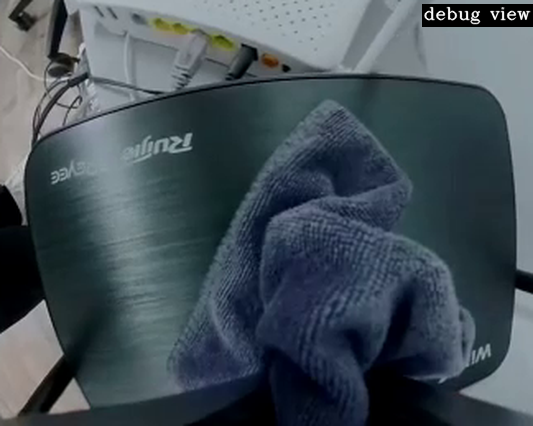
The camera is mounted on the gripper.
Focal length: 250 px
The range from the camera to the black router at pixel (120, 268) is 10.1 cm.
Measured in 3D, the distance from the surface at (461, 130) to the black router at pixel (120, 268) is 16.7 cm.
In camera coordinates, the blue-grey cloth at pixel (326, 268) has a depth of 8.2 cm.
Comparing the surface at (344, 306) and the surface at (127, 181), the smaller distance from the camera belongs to the surface at (344, 306).
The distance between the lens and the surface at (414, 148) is 9.6 cm.
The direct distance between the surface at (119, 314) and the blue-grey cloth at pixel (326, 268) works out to 9.4 cm.
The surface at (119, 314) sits 10.2 cm from the camera.
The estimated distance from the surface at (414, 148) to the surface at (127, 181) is 12.3 cm.
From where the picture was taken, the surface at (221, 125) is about 9.9 cm away.
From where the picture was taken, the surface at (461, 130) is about 9.5 cm away.
